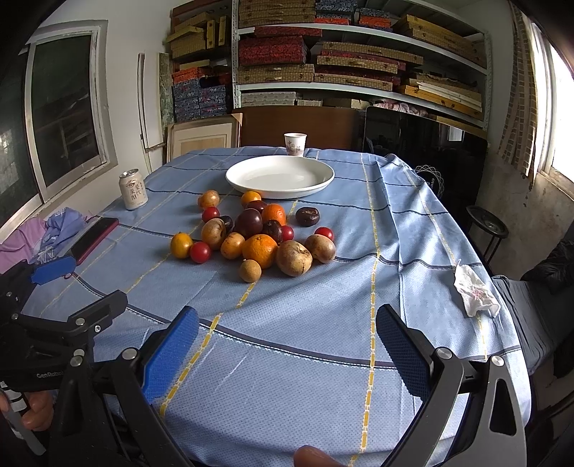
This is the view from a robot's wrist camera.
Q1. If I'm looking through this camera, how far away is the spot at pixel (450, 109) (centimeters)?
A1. 102.6

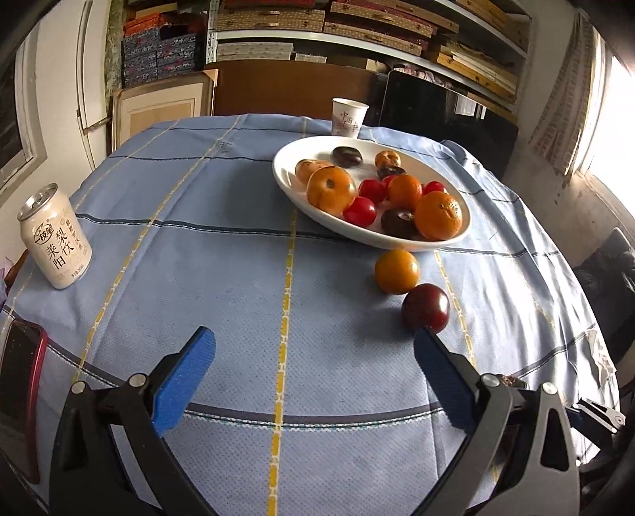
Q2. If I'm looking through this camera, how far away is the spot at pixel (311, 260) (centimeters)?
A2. 21.7

